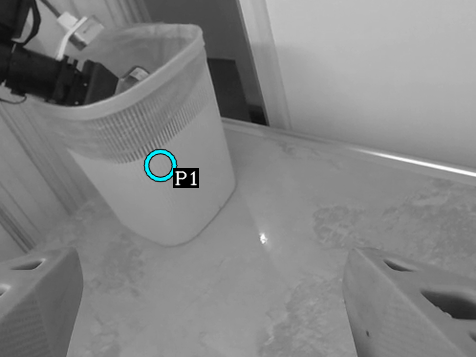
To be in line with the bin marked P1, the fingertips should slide 7.6 cm left.
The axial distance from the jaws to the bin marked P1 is 38.5 cm.
